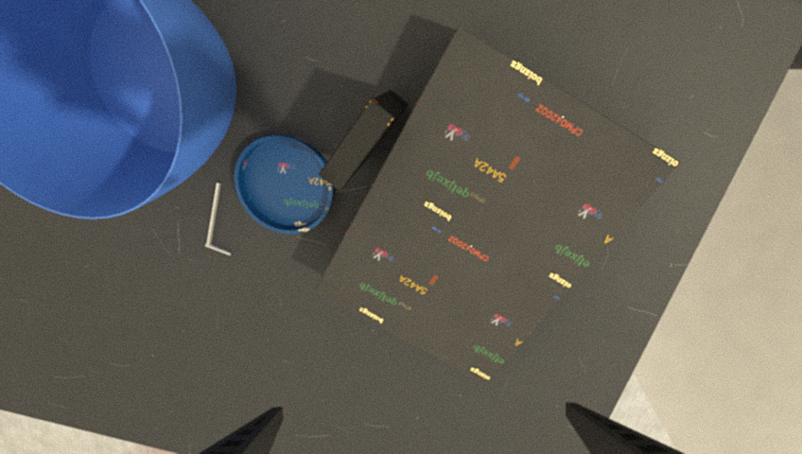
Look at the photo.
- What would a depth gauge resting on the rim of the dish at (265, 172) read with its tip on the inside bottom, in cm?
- 1.1 cm
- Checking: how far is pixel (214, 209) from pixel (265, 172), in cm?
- 7.4 cm
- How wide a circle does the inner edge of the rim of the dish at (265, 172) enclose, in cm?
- 9.1 cm
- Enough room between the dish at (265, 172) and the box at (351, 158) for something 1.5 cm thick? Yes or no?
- yes
